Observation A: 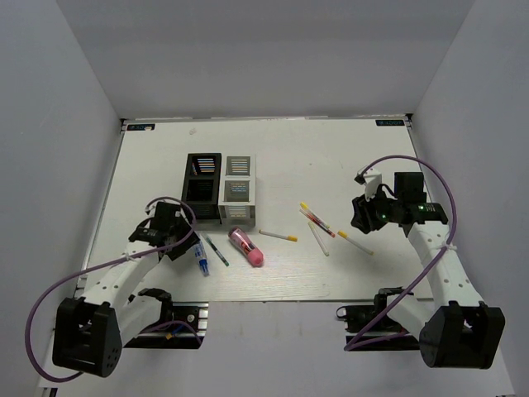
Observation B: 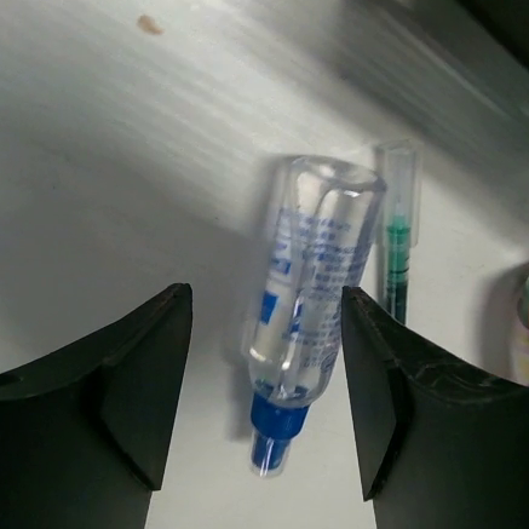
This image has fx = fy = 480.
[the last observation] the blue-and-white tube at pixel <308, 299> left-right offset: 0.6 inches right
